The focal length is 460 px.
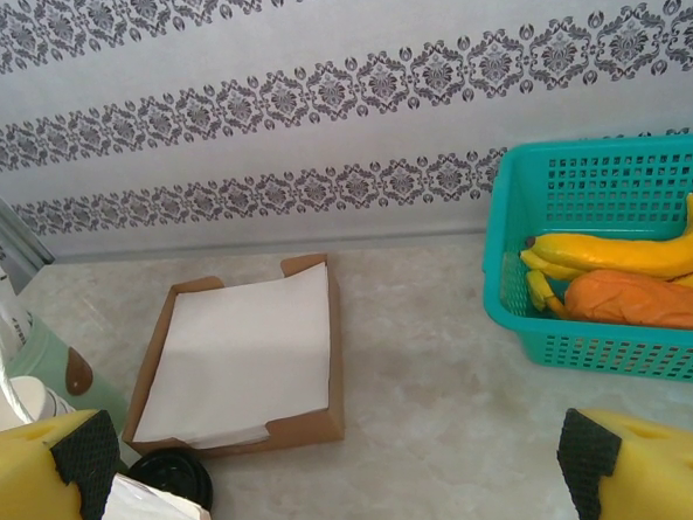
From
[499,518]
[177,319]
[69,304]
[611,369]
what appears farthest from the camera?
[69,304]

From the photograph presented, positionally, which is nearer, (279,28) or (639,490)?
(639,490)

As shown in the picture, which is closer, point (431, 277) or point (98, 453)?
point (98, 453)

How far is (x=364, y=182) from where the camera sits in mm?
607

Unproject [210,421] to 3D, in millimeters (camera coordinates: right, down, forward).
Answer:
(-131, 156, 439)

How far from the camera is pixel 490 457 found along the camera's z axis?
39.5cm

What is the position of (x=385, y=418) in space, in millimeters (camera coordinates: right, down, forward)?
(37, 153, 444)

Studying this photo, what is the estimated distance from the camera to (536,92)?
1.592 ft

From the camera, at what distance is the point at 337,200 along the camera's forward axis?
2.084 feet

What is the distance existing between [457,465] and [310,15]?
45.7 centimetres

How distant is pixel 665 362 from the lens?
1.225 feet

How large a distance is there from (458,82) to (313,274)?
267 millimetres

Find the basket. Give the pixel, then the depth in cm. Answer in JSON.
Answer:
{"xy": [600, 354], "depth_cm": 38.7}

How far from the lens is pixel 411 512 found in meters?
0.379

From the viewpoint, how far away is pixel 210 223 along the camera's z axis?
71.3cm

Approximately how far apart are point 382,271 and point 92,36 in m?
0.447

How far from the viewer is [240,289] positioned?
0.572 meters

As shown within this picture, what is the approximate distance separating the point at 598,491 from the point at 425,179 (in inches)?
20.69
